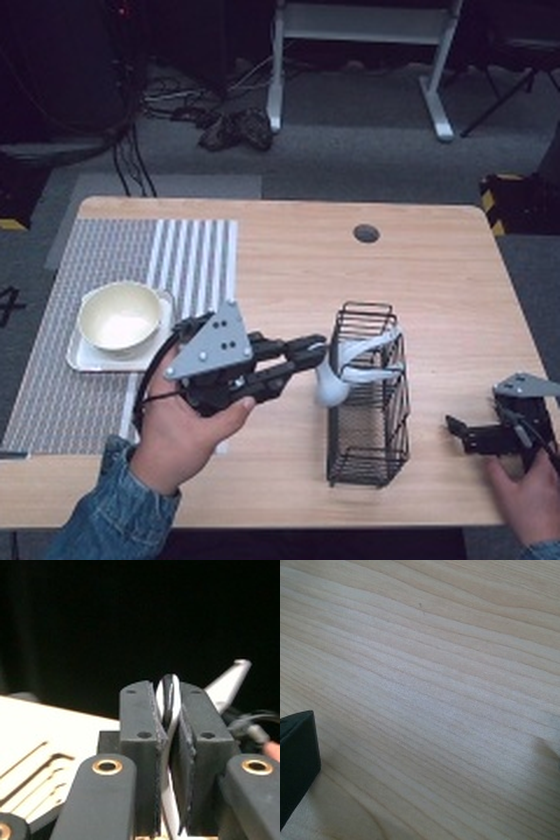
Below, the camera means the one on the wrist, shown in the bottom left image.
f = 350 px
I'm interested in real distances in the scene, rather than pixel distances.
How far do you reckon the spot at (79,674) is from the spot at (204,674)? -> 0.524 meters
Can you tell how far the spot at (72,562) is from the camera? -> 1.250 meters
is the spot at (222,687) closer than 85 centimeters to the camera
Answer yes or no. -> yes
